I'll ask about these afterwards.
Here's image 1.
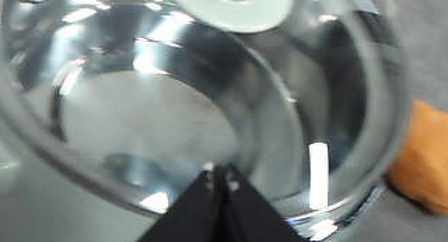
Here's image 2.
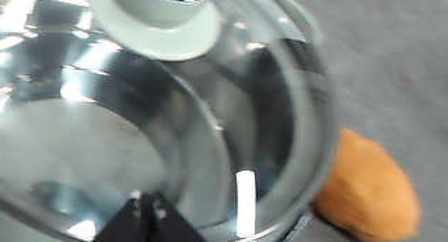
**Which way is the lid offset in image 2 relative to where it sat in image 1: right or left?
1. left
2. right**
1.

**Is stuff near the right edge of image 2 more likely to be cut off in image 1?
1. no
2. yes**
2.

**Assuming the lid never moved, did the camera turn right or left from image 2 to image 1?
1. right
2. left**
2.

